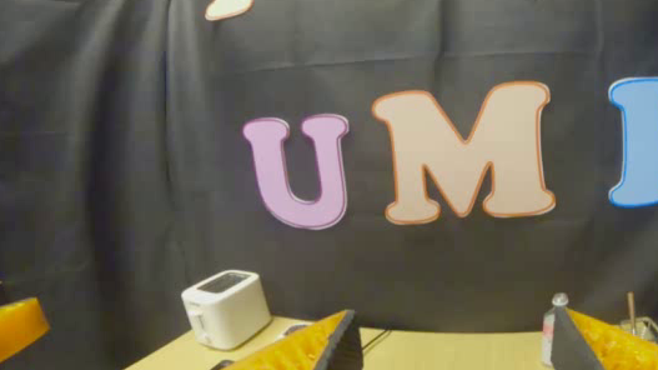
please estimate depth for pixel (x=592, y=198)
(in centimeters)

around 71.3 cm

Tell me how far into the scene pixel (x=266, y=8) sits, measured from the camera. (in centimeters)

around 94.3 cm

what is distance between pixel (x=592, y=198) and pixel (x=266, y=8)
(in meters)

around 0.946 m

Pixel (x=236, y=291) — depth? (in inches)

around 36.6 in

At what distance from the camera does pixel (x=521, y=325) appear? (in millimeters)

around 832 mm

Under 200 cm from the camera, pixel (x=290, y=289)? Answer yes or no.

yes

